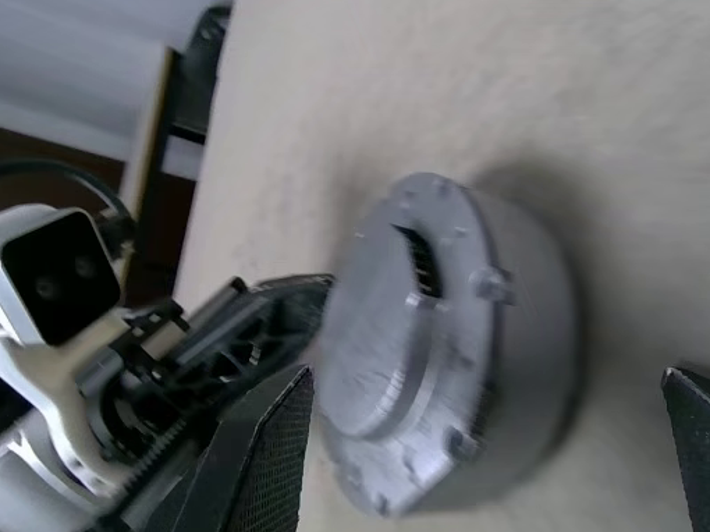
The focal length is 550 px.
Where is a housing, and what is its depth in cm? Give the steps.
Pixel: (446, 348)
Endpoints: (403, 513), (491, 198)
Size in pixels = √((491 - 403)² + (513 - 198)²) = 327 px
Physical size ≈ 6.9 cm
Distance from the camera = focal length × physical size / size in pixels = 550 × 6.9 / 327 = 11.6 cm
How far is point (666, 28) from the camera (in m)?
0.11
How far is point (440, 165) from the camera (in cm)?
18.3
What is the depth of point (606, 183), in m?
0.12
